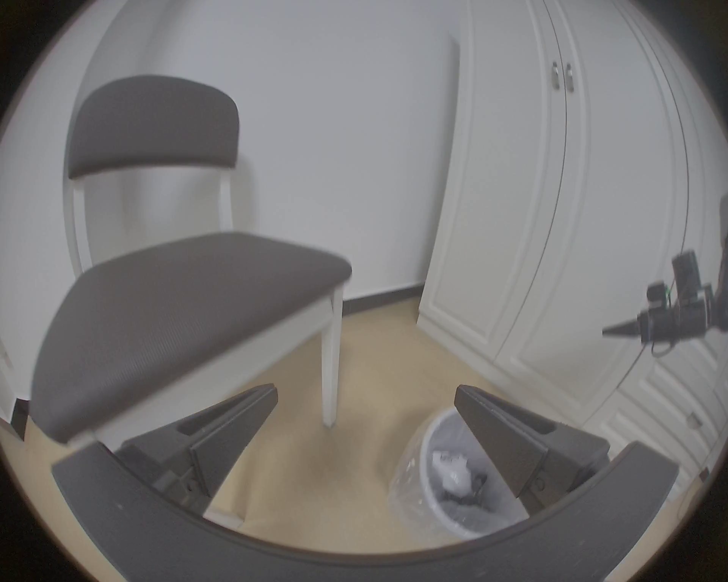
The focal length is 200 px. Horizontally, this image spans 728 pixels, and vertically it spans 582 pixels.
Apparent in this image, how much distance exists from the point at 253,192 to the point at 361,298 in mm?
632

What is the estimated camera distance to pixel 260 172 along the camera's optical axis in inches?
19.49

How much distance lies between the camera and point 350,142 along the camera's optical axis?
595 mm

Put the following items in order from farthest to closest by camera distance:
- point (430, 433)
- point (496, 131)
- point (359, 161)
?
1. point (359, 161)
2. point (496, 131)
3. point (430, 433)

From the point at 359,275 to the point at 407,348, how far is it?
0.379m

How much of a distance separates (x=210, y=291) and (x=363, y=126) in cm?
75.7

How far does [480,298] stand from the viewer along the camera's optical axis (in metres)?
0.630

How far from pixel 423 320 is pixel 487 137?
2.566 ft

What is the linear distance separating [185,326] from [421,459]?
0.304 m

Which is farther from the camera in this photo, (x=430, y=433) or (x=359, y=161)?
(x=359, y=161)

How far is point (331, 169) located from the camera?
1.998 ft

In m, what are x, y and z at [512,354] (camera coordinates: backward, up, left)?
(-0.547, -0.212, -0.500)

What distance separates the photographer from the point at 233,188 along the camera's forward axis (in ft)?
1.548

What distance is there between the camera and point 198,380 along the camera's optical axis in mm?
113

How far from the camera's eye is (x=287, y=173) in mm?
540

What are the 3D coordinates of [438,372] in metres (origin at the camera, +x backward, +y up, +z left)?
(-0.667, -0.301, -0.277)

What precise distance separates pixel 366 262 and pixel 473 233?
45.6 centimetres

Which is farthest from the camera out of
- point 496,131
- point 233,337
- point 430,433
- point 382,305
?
point 382,305

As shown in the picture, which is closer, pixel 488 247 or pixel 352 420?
pixel 352 420

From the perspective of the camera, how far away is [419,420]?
0.491 m

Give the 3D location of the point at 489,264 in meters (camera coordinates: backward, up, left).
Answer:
(-0.584, 0.090, -0.419)

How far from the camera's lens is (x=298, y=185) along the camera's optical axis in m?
0.579

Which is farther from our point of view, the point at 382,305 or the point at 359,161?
the point at 382,305
